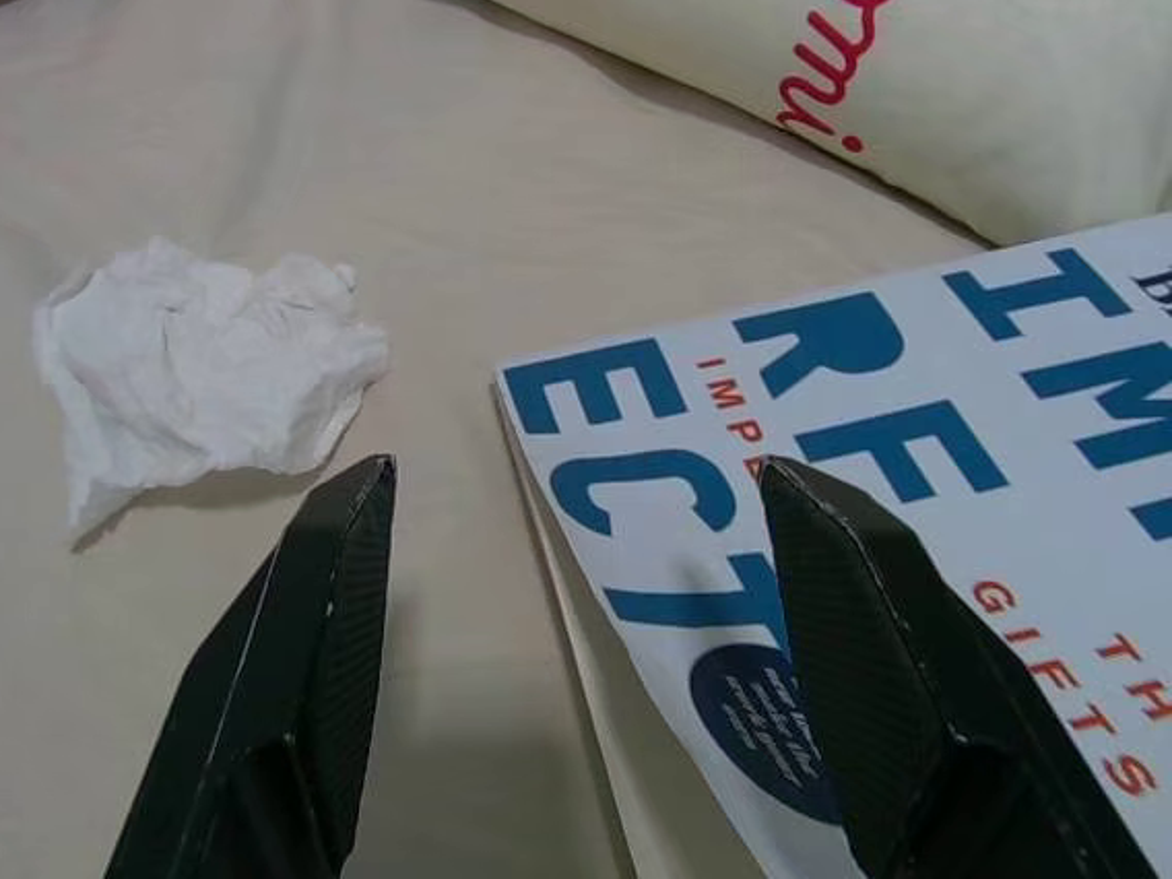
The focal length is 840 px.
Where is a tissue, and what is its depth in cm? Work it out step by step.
Location: (205, 370)
Endpoints: (59, 407), (360, 317)
Size in the image = sqrt((360 - 59)^2 + (407 - 317)^2) = 314 px
True size: about 8.3 cm
Depth = focal length * true size / size in the image = 840 * 8.3 / 314 = 22.2 cm
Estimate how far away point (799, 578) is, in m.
0.101
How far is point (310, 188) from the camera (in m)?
0.278
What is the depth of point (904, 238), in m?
0.273
